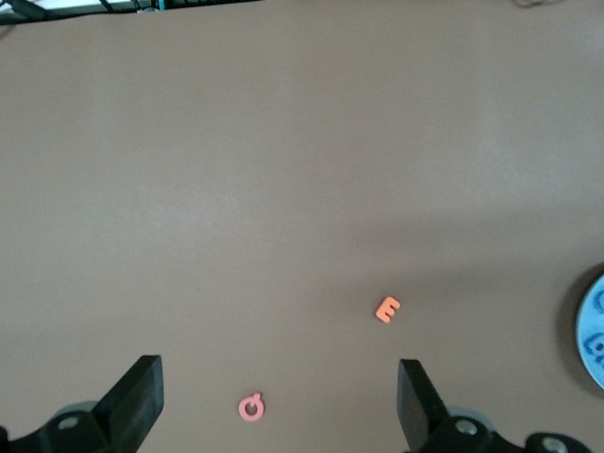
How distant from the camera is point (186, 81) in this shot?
0.540m

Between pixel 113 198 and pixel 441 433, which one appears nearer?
pixel 441 433

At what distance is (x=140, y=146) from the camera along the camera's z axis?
21.30 inches

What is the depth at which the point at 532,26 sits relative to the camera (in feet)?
1.762

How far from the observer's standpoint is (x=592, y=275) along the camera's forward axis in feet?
1.768

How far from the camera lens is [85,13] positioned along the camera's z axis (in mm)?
544

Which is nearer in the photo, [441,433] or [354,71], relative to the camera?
[441,433]

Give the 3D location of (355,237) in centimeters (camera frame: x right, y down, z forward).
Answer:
(7.2, 1.5, 54.0)

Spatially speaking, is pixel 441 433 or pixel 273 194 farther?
pixel 273 194

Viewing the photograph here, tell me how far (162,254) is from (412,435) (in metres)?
0.470

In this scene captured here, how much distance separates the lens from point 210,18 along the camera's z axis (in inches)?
21.21

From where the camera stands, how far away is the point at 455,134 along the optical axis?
0.539m

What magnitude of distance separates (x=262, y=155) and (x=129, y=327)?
294 mm

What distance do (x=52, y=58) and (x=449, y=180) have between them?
0.561 meters

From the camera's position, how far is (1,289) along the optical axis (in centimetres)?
54.3

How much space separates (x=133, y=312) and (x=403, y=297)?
0.366 m

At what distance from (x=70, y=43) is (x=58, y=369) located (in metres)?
0.442

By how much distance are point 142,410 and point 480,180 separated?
0.517 metres

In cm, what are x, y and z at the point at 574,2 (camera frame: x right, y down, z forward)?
(37.0, -30.4, 53.7)

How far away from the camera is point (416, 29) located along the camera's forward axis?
21.17 inches

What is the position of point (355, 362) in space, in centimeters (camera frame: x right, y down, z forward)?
(7.2, 18.4, 54.2)
